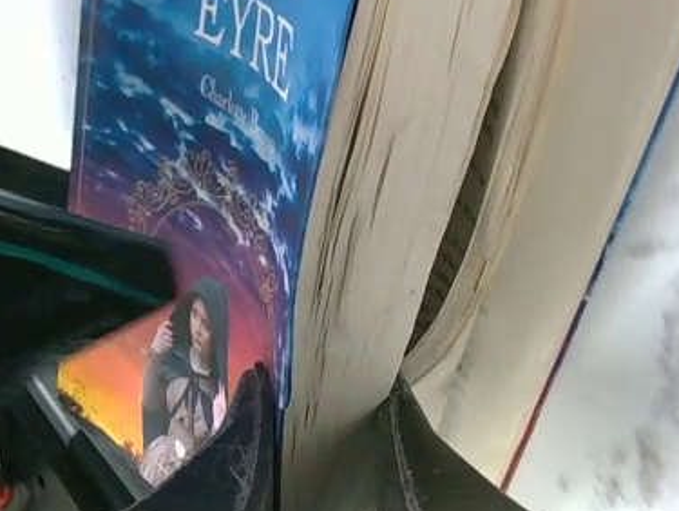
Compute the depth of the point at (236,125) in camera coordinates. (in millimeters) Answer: 145 mm.
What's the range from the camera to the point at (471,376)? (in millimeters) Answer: 157 mm.
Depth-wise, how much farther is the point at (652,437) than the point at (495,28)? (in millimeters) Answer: 27 mm.
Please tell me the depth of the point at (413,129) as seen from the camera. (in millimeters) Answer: 113 mm.
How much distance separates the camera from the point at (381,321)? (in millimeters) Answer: 123 mm.
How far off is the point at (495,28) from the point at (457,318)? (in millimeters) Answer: 60 mm.
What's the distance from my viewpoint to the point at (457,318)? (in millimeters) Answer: 148 mm.
